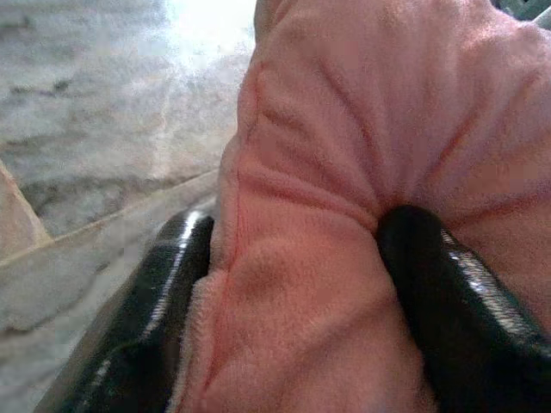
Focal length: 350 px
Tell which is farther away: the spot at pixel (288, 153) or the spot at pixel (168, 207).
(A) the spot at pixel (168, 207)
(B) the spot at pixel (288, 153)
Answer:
A
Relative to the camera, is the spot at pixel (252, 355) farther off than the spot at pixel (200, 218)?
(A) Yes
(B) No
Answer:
B
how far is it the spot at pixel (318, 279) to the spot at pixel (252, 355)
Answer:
1.9cm.
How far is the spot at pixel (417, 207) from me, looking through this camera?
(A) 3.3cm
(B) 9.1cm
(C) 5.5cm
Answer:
B
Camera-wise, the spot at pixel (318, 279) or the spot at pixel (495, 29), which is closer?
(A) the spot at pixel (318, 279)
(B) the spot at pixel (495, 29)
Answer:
A
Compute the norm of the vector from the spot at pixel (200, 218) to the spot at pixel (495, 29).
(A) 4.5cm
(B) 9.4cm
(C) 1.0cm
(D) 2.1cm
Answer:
B
